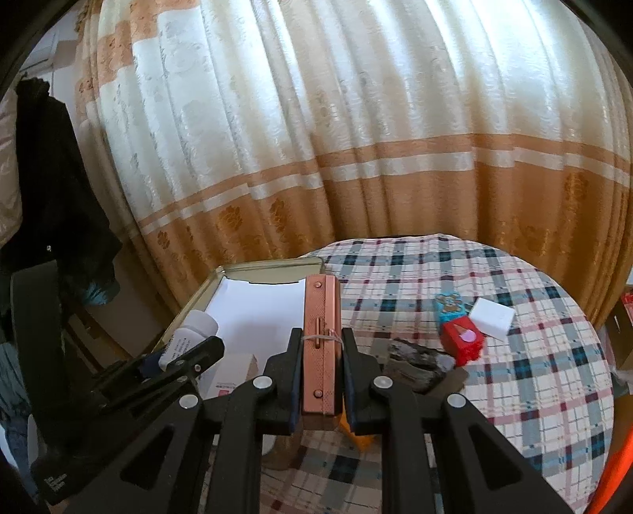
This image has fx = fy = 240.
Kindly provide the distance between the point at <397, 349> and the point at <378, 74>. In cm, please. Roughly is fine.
44 centimetres
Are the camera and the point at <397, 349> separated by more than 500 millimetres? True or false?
false
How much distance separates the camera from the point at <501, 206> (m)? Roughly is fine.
0.38 metres
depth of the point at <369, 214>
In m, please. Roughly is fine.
0.51 metres
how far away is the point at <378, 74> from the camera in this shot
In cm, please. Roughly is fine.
32 centimetres
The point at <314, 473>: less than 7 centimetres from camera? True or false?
false
